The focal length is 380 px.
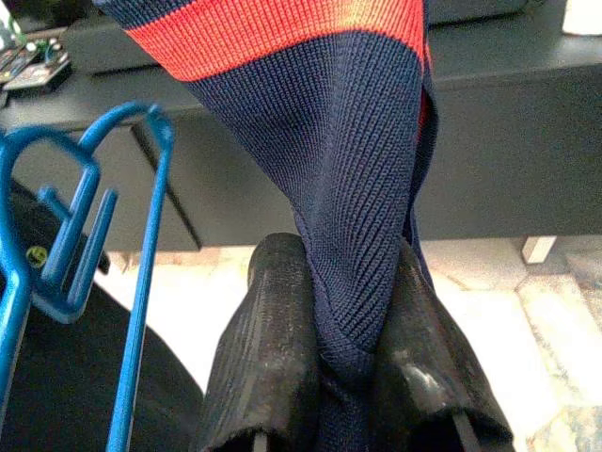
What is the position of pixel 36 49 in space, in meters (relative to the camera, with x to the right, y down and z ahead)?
(-0.527, -0.351, 0.746)

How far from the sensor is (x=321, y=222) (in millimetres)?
68

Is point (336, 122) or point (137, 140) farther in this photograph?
point (137, 140)

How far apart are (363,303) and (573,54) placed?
1.786 ft

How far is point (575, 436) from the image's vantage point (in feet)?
2.082

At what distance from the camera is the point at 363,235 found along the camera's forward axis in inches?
2.38

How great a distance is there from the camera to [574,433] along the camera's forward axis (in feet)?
2.092

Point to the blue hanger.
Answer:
[75, 217]

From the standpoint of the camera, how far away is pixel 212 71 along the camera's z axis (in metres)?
0.074

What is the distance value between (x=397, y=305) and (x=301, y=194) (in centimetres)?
3.5

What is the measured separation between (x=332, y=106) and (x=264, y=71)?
16 millimetres

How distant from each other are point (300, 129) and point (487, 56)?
496 millimetres

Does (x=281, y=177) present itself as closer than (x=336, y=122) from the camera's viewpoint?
No

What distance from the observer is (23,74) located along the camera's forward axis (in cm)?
71.0

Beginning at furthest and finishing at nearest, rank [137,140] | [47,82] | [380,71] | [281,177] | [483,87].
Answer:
[47,82] → [137,140] → [483,87] → [281,177] → [380,71]

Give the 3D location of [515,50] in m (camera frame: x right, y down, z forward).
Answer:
(0.264, -0.221, 0.470)

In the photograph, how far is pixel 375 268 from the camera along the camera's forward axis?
61 mm

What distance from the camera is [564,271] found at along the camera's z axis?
818 millimetres
